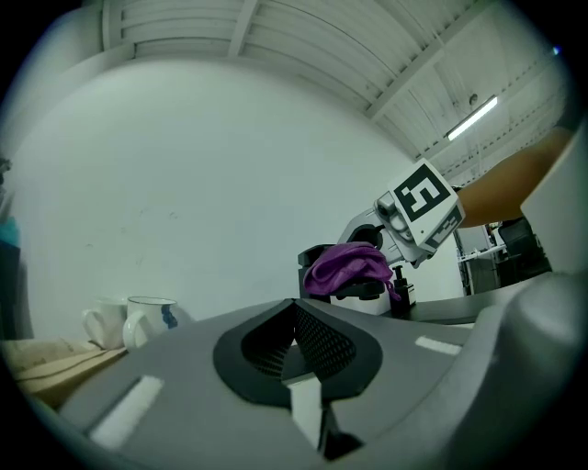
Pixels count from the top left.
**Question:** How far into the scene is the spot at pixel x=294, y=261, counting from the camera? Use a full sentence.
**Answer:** As far as I can tell, the spot at pixel x=294, y=261 is 30.2 cm from the camera.

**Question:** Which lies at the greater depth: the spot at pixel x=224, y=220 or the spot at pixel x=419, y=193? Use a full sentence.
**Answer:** In this photo, of the spot at pixel x=224, y=220 and the spot at pixel x=419, y=193, the more distant one is the spot at pixel x=224, y=220.

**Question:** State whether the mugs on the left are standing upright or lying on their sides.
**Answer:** The mugs are standing upright.

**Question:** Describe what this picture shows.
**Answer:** A fisheye view over a grey work surface shows a dark gripper in front, white mugs on the left, and on the right an arm near another gripper device with a black-and-white marker and a purple item, all before a white wall.

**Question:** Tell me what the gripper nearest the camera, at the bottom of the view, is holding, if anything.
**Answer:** It doesn't appear to be holding anything.

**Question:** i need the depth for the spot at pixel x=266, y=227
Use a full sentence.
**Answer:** The range from the camera to the spot at pixel x=266, y=227 is 30.3 cm.

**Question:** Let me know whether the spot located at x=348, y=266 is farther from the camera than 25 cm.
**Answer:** no

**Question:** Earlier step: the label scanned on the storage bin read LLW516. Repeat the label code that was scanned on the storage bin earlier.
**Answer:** LLW516

